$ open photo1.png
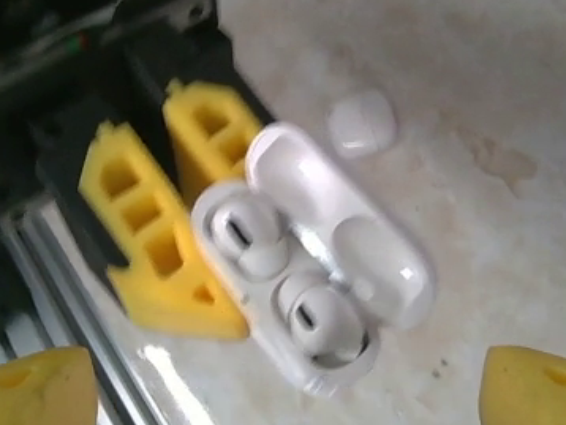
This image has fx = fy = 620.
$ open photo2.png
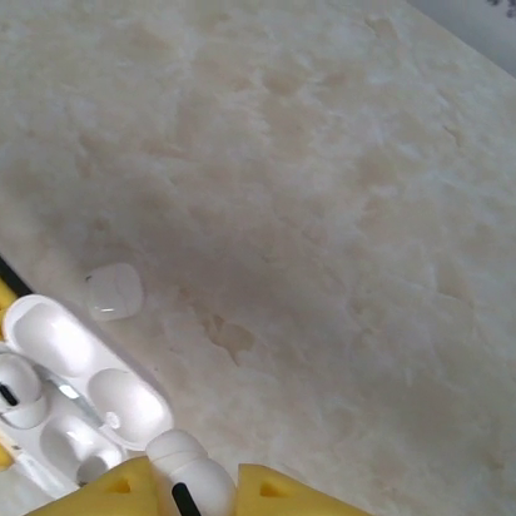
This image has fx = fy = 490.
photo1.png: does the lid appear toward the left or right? Right
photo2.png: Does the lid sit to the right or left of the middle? Left
